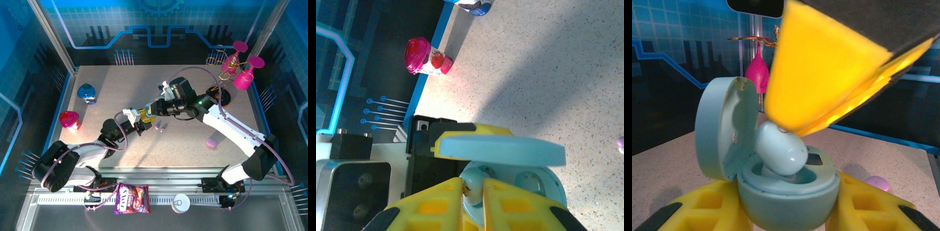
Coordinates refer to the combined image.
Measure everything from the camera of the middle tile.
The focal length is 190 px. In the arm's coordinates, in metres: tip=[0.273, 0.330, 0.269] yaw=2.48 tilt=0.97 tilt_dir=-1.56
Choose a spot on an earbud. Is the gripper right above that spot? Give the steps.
Earbud: at (472, 190)
Spot straight below the gripper: (473, 187)
Error right in the picture ≈ 0.001 m
Error up in the picture ≈ -0.002 m
Picture right, in the arm's axes = (cos(yaw), sin(yaw)) = (cos(2.48), sin(2.48)) = (-0.789, 0.614)
Picture up, in the arm's axes = (-sin(yaw), cos(yaw)) = (-0.614, -0.789)
Move = error right · picture right + error up · picture up = 0.001 · (-0.789, 0.614) + (-0.002) · (-0.614, -0.789) = (0.000, 0.002) m
New position = tip + move = (0.273, 0.330) + (0.000, 0.002) = (0.273, 0.332) m
Distance to move = √(0.000² + 0.002²) = 0.002 m
Lined up (within 0.02 m)? 0.002 < 0.02, so yes
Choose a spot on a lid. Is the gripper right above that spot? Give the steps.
Lid: at (501, 151)
Spot straight below the gripper: (473, 187)
Error right in the picture ≈ 0.027 m
Error up in the picture ≈ 0.016 m
Picture right, in the arm's axes = (cos(yaw), sin(yaw)) = (cos(2.48), sin(2.48)) = (-0.789, 0.614)
Picture up, in the arm's axes = (-sin(yaw), cos(yaw)) = (-0.614, -0.789)
Move = error right · picture right + error up · picture up = 0.027 · (-0.789, 0.614) + 0.016 · (-0.614, -0.789) = (-0.031, 0.004) m
New position = tip + move = (0.273, 0.330) + (-0.031, 0.004) = (0.242, 0.334) m
Distance to move = √((-0.031)² + 0.004²) = 0.031 m
Lined up (within 0.02 m)? 0.031 ≥ 0.02, so no
